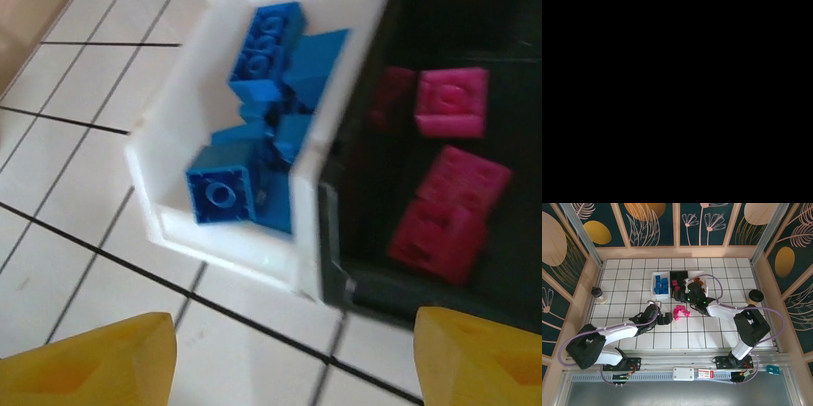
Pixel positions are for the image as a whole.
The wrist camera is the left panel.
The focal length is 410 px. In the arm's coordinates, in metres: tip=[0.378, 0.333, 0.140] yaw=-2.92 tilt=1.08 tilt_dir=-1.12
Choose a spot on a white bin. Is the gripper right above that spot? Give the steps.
White bin: pixel (252, 239)
Spot straight below the gripper: (401, 388)
Error right in the picture: about -0.054 m
Error up in the picture: about 0.066 m
Picture right, in the arm's axes = (cos(yaw), sin(yaw)) = (cos(-2.92), sin(-2.92)) = (-0.976, -0.220)
Picture up, in the arm's axes = (-sin(yaw), cos(yaw)) = (0.220, -0.976)
Move = error right * picture right + error up * picture up = -0.054 * (-0.976, -0.220) + 0.066 * (0.220, -0.976) = (0.067, -0.053) m
Goal = tip + move = (0.378, 0.333) + (0.067, -0.053) = (0.445, 0.280) m
Distance to move = sqrt(0.067^2 + (-0.053)^2) = 0.085 m
Lined up (within 0.02 m)? 0.085 >= 0.02, so no
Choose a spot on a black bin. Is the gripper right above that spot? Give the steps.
Black bin: pixel (535, 280)
Spot straight below the gripper: (401, 388)
Error right in the picture: about 0.067 m
Error up in the picture: about 0.040 m
Picture right, in the arm's axes = (cos(yaw), sin(yaw)) = (cos(-2.92), sin(-2.92)) = (-0.976, -0.220)
Picture up, in the arm's axes = (-sin(yaw), cos(yaw)) = (0.220, -0.976)
Move = error right * picture right + error up * picture up = 0.067 * (-0.976, -0.220) + 0.040 * (0.220, -0.976) = (-0.057, -0.054) m
Goal = tip + move = (0.378, 0.333) + (-0.057, -0.054) = (0.321, 0.279) m
Distance to move = sqrt((-0.057)^2 + (-0.054)^2) = 0.079 m
Lined up (within 0.02 m)? 0.079 >= 0.02, so no
